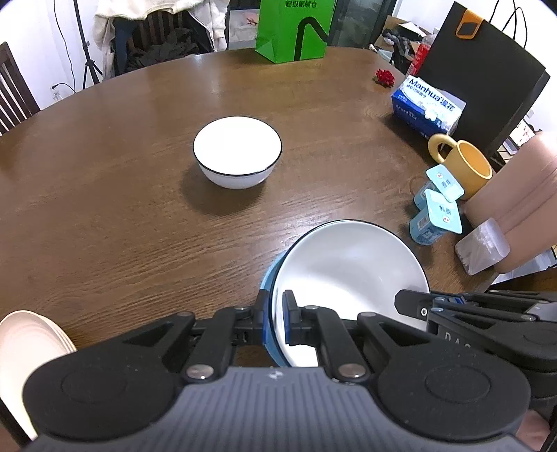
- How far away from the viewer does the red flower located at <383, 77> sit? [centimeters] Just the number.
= 56.9
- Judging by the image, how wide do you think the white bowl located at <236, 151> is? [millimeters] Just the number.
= 113
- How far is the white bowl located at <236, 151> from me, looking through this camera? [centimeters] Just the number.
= 36.9
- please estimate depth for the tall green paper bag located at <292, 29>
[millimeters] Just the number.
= 490
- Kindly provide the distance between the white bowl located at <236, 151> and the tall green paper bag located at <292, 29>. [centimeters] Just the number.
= 40.5
